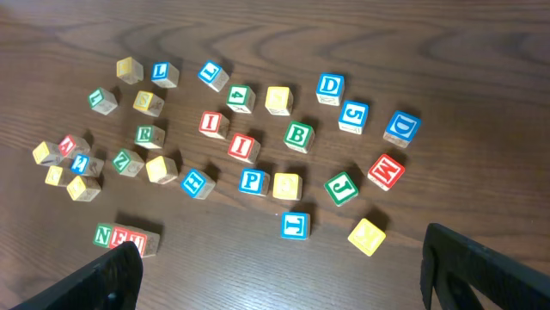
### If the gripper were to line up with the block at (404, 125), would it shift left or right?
right

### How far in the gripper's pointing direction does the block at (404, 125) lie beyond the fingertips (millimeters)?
approx. 236 mm

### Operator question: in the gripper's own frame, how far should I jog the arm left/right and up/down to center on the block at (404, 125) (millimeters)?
151 mm right and 32 mm down

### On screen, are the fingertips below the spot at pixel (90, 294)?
no

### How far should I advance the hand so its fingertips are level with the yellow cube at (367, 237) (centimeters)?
approx. 17.0 cm

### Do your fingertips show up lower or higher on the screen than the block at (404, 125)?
lower

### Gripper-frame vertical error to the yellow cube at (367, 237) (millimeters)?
139 mm down

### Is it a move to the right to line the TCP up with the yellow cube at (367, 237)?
yes

